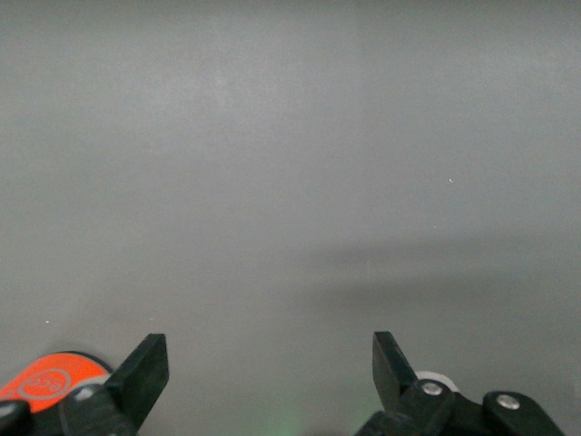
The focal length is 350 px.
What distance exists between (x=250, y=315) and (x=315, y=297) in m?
0.116

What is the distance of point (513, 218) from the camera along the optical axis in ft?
1.853

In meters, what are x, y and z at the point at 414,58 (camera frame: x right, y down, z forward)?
(0.181, -0.244, 0.523)

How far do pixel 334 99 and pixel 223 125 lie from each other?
6.89 inches

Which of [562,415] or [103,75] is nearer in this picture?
[103,75]

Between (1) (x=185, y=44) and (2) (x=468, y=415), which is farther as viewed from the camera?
(1) (x=185, y=44)

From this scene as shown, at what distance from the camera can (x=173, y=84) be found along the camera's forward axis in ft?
1.754

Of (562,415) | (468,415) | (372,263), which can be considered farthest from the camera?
(562,415)

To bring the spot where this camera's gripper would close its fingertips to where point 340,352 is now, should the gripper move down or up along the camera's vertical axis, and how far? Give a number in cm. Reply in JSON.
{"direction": "down", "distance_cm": 16.6}

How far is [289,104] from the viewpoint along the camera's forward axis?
53.8 cm

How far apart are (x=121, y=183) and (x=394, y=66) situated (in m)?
0.463

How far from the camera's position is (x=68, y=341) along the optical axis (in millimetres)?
617

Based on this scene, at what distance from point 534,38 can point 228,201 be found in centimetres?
52.0

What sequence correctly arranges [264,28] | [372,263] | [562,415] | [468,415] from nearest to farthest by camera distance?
[468,415]
[264,28]
[372,263]
[562,415]

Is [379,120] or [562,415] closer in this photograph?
[379,120]

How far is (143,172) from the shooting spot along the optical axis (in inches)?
22.03

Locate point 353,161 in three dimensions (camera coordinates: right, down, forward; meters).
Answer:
(0.094, -0.095, 0.552)

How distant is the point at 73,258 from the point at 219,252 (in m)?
0.249

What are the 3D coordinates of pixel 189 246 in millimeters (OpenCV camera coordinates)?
(-172, 41, 581)

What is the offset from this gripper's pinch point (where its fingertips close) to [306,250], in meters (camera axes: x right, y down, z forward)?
(0.032, -0.016, 0.415)

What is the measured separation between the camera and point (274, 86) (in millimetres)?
533

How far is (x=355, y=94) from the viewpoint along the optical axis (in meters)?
0.534

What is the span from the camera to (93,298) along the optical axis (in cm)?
60.1

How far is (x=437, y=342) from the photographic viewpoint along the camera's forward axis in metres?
0.605

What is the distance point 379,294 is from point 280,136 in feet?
1.003

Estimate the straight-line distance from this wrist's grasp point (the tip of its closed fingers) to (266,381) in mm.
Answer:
512

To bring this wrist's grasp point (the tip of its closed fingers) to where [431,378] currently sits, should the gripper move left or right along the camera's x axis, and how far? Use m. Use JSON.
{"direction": "right", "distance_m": 0.062}
